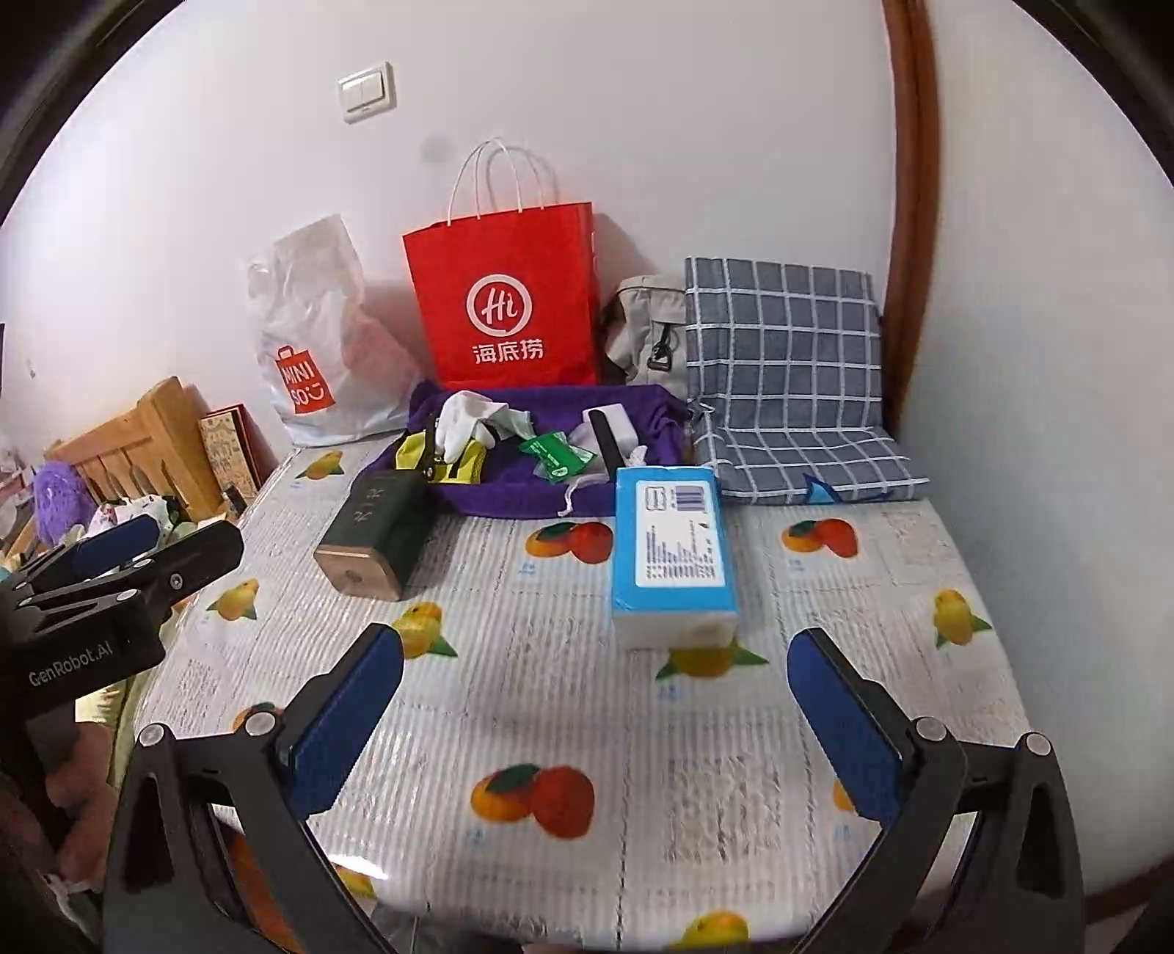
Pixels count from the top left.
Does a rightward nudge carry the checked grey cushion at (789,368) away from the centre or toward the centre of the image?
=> away from the centre
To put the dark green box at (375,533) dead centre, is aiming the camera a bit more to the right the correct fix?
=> no
